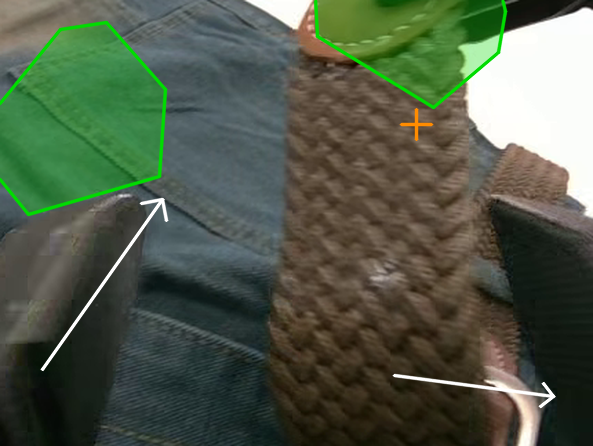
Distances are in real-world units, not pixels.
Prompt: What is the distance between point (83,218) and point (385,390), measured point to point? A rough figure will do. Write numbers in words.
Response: five centimetres

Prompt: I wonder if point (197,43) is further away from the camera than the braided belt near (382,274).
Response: yes

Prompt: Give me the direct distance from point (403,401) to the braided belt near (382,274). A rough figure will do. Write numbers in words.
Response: two centimetres

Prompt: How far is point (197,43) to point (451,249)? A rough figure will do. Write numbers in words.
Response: thirty-one centimetres

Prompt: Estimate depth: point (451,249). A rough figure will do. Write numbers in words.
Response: nine centimetres

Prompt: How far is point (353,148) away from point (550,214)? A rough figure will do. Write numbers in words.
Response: three centimetres

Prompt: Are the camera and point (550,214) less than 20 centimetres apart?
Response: yes

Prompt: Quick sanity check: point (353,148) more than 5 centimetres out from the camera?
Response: yes

